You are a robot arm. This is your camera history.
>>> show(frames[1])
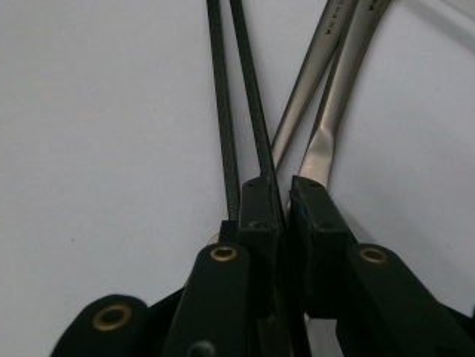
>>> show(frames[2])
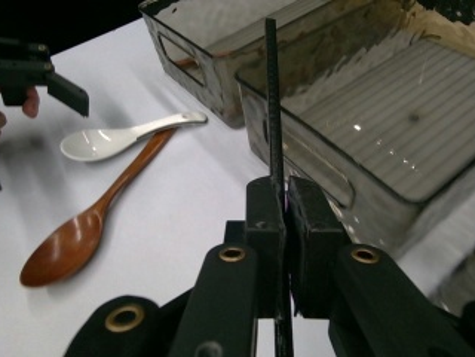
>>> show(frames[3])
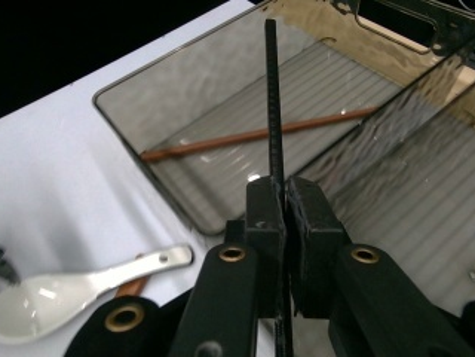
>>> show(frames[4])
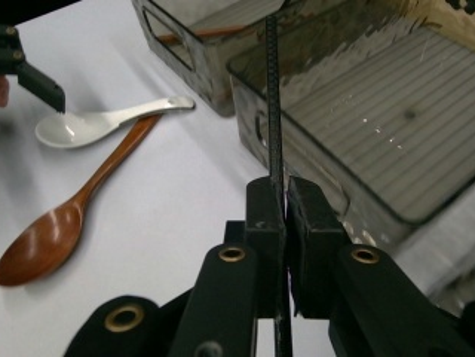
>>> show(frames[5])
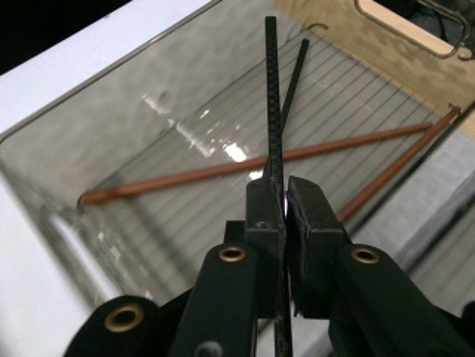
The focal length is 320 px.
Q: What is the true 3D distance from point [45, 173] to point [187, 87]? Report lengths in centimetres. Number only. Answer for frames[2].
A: 16.3
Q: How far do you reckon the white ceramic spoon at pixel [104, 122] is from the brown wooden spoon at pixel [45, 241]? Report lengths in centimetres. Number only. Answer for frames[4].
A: 11.2
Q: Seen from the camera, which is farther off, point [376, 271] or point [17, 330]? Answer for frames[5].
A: point [17, 330]
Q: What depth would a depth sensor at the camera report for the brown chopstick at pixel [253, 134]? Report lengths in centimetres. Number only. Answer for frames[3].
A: 28.9
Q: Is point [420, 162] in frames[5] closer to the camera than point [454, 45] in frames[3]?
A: yes
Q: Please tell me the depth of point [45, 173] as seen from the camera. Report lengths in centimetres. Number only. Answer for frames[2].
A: 31.3
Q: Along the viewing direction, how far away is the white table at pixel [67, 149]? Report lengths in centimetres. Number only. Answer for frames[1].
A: 13.9
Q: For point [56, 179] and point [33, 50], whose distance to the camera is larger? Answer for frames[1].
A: point [33, 50]
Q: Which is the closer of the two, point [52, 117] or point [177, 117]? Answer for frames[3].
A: point [177, 117]
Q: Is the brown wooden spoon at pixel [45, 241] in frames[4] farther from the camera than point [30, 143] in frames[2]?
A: no
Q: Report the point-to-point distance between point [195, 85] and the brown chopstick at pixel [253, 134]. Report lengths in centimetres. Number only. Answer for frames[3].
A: 6.9
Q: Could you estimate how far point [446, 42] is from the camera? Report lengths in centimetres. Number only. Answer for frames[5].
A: 21.3
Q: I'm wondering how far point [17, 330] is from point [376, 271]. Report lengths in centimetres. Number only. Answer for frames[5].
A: 22.1
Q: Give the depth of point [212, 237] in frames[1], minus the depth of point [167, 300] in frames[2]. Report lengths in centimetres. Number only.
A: -10.1
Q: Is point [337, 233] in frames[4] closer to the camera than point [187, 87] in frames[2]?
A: yes
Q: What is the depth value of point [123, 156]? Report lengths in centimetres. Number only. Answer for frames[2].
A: 30.9
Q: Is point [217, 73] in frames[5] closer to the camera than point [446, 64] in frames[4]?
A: yes
